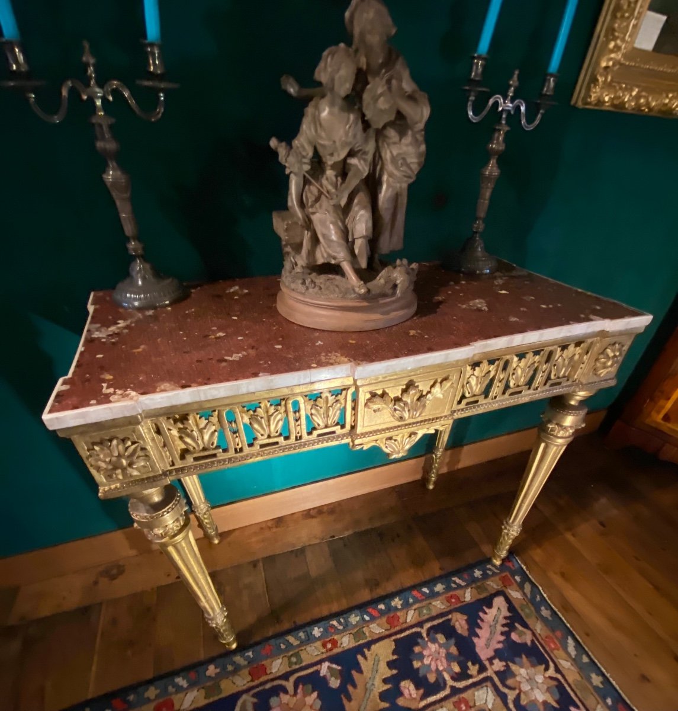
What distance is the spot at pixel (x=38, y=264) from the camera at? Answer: Maybe 95.3 cm.
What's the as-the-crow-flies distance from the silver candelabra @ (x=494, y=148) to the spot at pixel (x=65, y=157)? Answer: It's about 87.3 cm.
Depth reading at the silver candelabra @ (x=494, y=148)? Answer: Roughly 101.9 cm from the viewpoint.
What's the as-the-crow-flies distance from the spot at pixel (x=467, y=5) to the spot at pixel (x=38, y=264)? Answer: About 104.8 cm.
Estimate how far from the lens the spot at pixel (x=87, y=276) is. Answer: Looks like 100.1 cm.
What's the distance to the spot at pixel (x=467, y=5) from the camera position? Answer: Around 99.3 cm.
